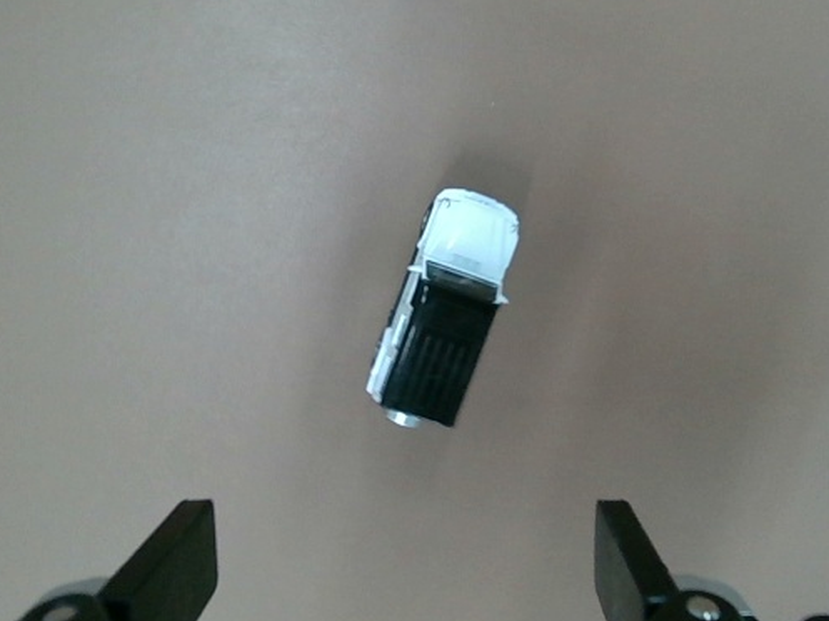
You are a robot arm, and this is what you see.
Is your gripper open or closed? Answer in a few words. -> It's open
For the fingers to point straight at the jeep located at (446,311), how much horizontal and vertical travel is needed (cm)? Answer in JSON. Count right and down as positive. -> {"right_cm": 0.9, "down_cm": -2.5}
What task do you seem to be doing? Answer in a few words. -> Picking up a toy car
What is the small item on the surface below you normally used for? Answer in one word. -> Play
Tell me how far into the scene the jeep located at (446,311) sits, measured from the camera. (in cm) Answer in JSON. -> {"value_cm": 33.9}
